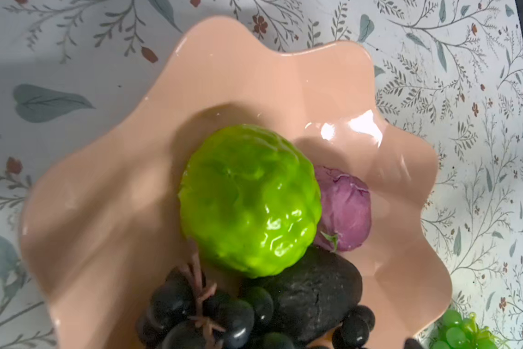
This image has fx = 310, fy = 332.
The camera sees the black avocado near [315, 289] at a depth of 7.2 in.
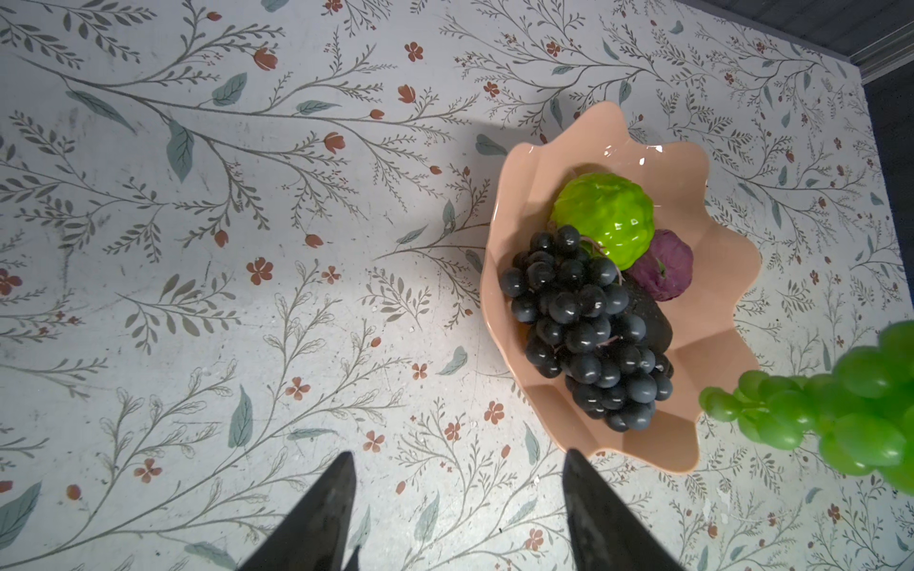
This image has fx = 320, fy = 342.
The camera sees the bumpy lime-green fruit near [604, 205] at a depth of 8.8 in.
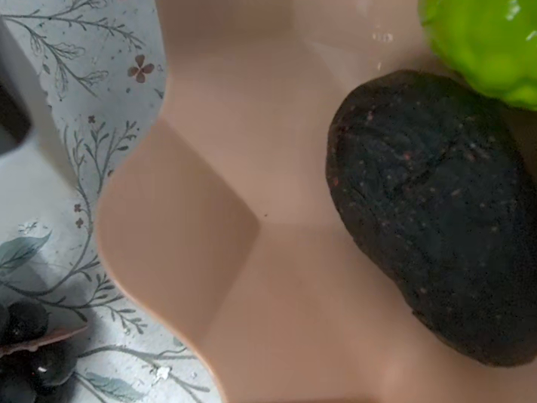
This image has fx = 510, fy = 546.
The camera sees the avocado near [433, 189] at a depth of 5.5 in.
